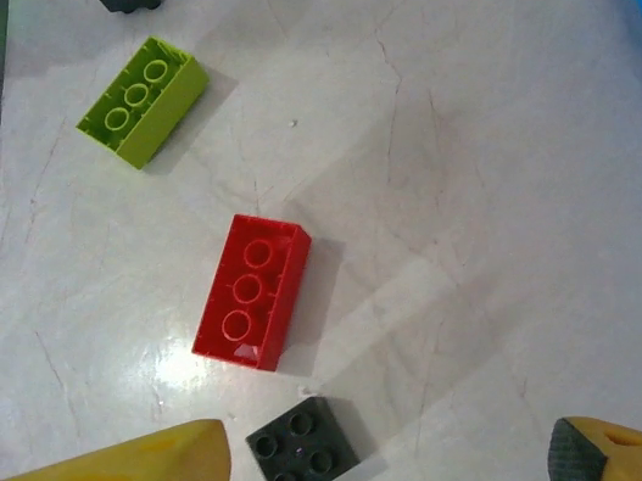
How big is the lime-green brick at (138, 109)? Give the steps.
Physical size ≈ 6.2 cm
Edge pixels: (109, 148), (183, 52)
Apparent size = √((183 − 109)² + (148 − 52)²) = 121 px
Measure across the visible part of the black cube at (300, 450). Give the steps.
Physical size ≈ 3.4 cm
Edge pixels: (263, 475), (339, 426)
Apparent size = √((339 − 263)² + (475 − 426)²) = 90 px
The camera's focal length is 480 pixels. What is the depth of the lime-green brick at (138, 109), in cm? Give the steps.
Distance from the camera = focal length × physical size ÷ apparent size = 480 × 6.2 ÷ 121 = 24.6 cm
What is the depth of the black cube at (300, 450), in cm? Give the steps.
Distance from the camera = focal length × physical size ÷ apparent size = 480 × 3.4 ÷ 90 = 18.1 cm
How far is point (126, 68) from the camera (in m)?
0.246
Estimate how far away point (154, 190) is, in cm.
25.2
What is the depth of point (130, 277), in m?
0.239
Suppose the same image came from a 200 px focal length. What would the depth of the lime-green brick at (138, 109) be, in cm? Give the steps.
Distance from the camera = focal length × physical size ÷ apparent size = 200 × 6.2 ÷ 121 = 10.2 cm
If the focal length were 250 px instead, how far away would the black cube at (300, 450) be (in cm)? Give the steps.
Distance from the camera = focal length × physical size ÷ apparent size = 250 × 3.4 ÷ 90 = 9.4 cm
